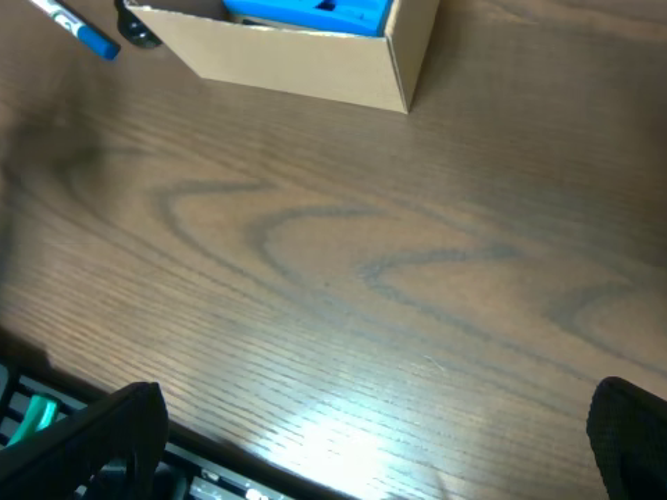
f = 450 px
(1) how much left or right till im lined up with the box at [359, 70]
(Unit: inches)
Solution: Left: 0.4in
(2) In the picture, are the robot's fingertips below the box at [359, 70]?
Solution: Yes
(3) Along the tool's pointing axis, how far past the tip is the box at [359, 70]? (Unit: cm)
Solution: 25.5cm
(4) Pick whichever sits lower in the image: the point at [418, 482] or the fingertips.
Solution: The point at [418, 482]
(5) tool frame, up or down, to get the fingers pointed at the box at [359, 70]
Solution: Up
